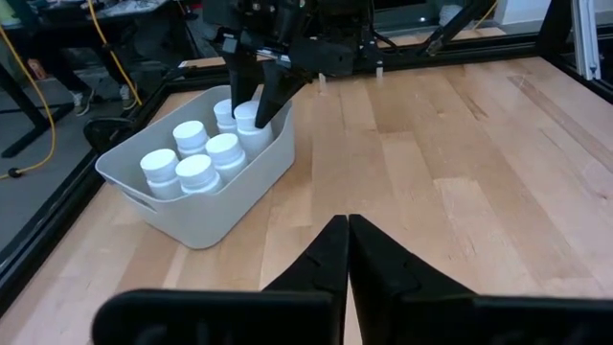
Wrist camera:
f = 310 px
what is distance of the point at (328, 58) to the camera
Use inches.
11.7 in
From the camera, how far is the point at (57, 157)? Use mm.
2005 mm
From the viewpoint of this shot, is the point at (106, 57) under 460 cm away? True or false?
true
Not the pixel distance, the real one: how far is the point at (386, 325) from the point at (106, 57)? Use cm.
233.0 cm
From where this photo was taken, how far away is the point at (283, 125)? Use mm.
366 mm
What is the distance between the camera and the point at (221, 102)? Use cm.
39.9 cm
